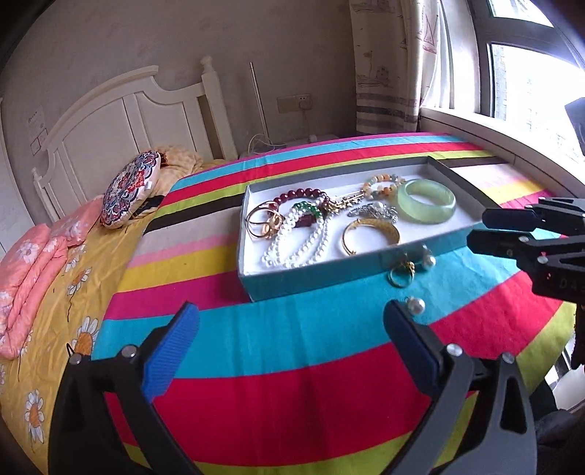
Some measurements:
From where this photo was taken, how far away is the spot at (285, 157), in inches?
18.5 in.
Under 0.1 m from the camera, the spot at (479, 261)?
No.
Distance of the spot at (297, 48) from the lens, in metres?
0.826 m.
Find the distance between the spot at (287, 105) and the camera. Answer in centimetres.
101.3 cm.
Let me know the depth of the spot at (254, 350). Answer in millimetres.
153 mm.
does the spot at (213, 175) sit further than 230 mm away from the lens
Yes.
